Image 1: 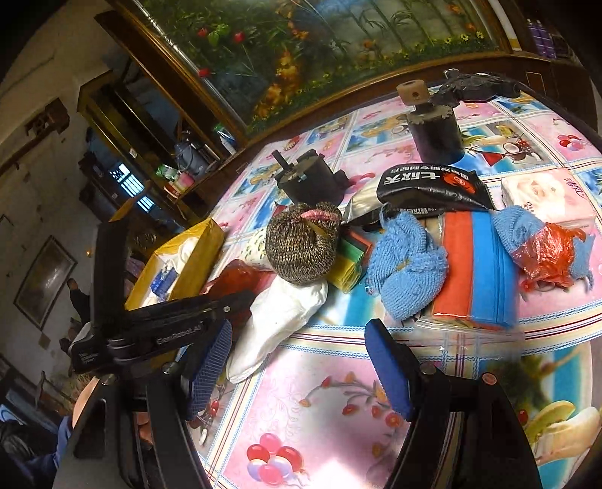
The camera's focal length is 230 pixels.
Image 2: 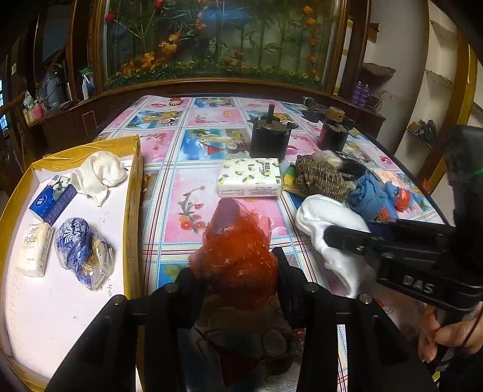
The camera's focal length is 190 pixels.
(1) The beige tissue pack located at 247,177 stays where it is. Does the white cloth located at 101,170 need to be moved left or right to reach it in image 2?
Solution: right
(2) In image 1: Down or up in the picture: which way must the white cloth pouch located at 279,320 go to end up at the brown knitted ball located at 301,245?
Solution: up
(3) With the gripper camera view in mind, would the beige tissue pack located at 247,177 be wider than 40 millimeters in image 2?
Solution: yes
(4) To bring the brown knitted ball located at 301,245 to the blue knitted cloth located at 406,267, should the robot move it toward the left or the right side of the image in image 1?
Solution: right
